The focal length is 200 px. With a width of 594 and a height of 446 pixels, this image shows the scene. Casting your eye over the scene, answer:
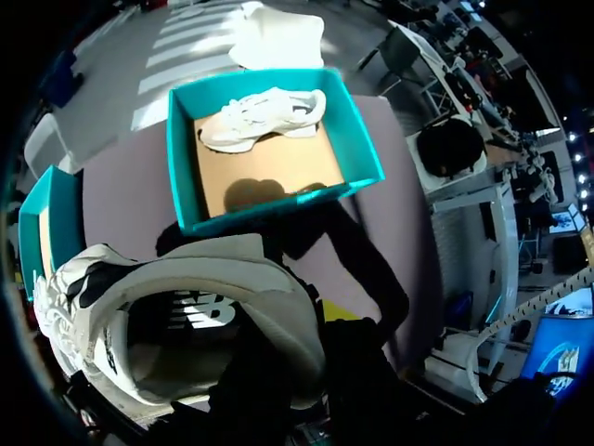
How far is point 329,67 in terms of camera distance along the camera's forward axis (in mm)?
1457

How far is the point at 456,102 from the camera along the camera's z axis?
36.06 inches

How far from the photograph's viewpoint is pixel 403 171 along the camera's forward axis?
1.852ft

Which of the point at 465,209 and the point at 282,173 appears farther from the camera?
the point at 465,209

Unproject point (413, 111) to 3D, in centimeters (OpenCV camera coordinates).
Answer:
(122.8, -138.3, 178.5)

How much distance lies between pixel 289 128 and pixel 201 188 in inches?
9.19

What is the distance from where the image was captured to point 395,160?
559 millimetres

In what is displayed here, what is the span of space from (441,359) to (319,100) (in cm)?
204.9

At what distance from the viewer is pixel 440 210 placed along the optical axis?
1.496 meters

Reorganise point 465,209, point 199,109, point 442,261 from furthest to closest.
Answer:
point 465,209 → point 442,261 → point 199,109

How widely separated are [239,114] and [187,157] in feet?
0.465

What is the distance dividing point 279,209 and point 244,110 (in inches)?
8.57

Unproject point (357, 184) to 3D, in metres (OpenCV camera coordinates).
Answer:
(0.086, -0.079, 0.338)

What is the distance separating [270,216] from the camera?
380 mm

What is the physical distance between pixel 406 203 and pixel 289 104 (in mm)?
443

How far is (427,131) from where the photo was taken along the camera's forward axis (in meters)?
1.043

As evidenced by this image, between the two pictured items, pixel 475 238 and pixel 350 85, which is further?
pixel 475 238

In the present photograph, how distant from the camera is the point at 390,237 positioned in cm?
52.3

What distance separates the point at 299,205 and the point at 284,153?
163 millimetres

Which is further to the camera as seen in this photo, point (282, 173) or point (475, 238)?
point (475, 238)

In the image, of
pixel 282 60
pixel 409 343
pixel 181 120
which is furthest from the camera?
pixel 282 60

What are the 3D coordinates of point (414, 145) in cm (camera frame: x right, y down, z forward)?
(69.6, -55.4, 108.9)

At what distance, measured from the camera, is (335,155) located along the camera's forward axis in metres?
0.479
